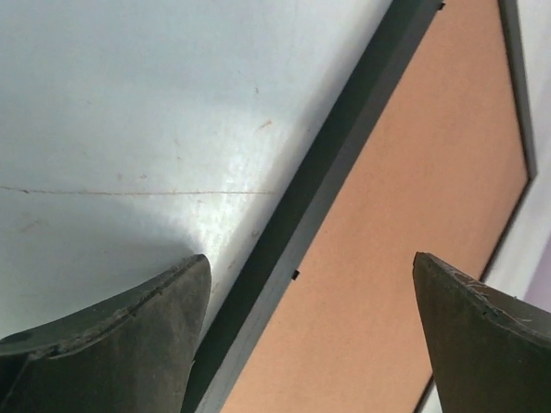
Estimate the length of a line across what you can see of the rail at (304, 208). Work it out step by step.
True size: about 2.1 cm
Edge pixels: (283, 196), (324, 219)
Size in pixels = sqrt((324 - 283)^2 + (219 - 196)^2) = 47 px
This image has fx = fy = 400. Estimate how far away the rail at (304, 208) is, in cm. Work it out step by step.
Distance from the camera = focal length * true size / size in pixels = 400 * 2.1 / 47 = 17.9 cm
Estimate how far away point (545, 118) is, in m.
0.451
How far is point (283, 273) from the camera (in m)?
0.172
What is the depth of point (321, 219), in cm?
17.9
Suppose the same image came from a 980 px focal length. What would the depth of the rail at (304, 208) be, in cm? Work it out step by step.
Distance from the camera = focal length * true size / size in pixels = 980 * 2.1 / 47 = 43.8 cm
